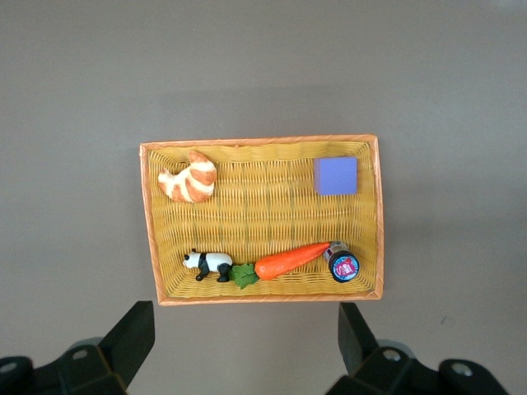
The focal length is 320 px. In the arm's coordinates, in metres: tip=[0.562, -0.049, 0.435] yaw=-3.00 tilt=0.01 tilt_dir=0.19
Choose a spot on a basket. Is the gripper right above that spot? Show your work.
Basket: pixel (264, 210)
Going straight down, the gripper lands at: (263, 213)
Error right in the picture ≈ 0.001 m
Error up in the picture ≈ 0.007 m
Picture right, in the arm's axes = (cos(yaw), sin(yaw)) = (cos(-3.00), sin(-3.00)) = (-0.990, -0.141)
Picture up, in the arm's axes = (-sin(yaw), cos(yaw)) = (0.141, -0.990)
Move = error right * picture right + error up * picture up = 0.001 * (-0.990, -0.141) + 0.007 * (0.141, -0.990) = (0.000, -0.007) m
Goal = tip + move = (0.562, -0.049) + (0.000, -0.007) = (0.562, -0.056) m
Length of the move = sqrt(0.000^2 + (-0.007)^2) = 0.007 m
Lined up (within 0.02 m)? 0.007 < 0.02, so yes
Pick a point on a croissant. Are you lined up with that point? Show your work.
Croissant: pixel (191, 185)
Going straight down, the gripper lands at: (263, 213)
Error right in the picture ≈ -0.121 m
Error up in the picture ≈ 0.058 m
Picture right, in the arm's axes = (cos(yaw), sin(yaw)) = (cos(-3.00), sin(-3.00)) = (-0.990, -0.141)
Picture up, in the arm's axes = (-sin(yaw), cos(yaw)) = (0.141, -0.990)
Move = error right * picture right + error up * picture up = -0.121 * (-0.990, -0.141) + 0.058 * (0.141, -0.990) = (0.128, -0.040) m
Goal = tip + move = (0.562, -0.049) + (0.128, -0.040) = (0.690, -0.089) m
Length of the move = sqrt(0.128^2 + (-0.040)^2) = 0.134 m
Lined up (within 0.02 m)? 0.134 >= 0.02, so no
